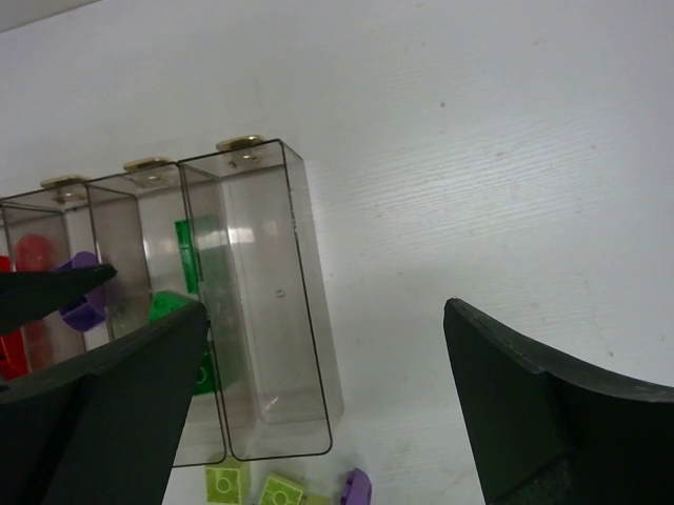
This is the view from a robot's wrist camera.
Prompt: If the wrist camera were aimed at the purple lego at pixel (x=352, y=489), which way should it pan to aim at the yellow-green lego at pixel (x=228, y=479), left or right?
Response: left

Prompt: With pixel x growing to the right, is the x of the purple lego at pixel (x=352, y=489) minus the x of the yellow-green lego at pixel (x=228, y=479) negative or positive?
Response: positive

